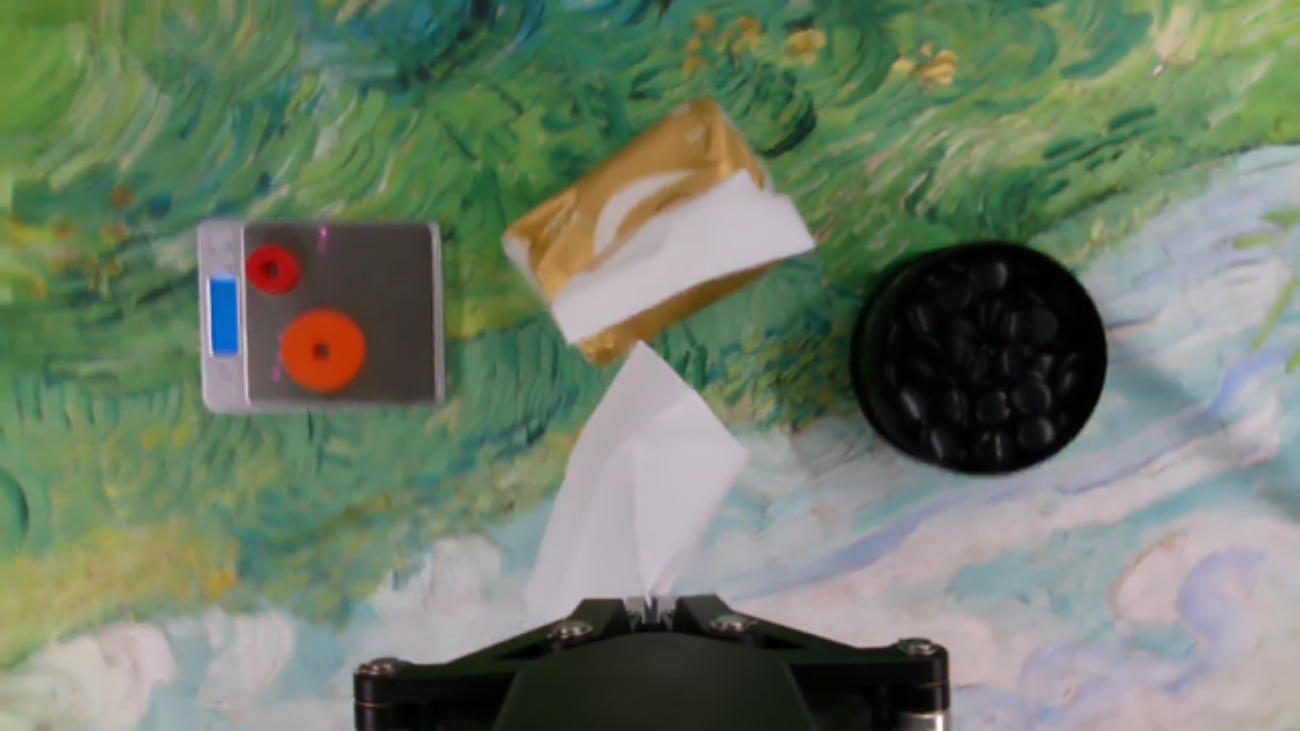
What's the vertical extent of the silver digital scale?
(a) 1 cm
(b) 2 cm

b

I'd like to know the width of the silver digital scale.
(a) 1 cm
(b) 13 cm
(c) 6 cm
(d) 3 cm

b

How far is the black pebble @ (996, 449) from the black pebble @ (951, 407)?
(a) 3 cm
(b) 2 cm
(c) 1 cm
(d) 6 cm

a

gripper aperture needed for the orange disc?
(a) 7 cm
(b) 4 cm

b

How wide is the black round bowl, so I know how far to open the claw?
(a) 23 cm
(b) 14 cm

b

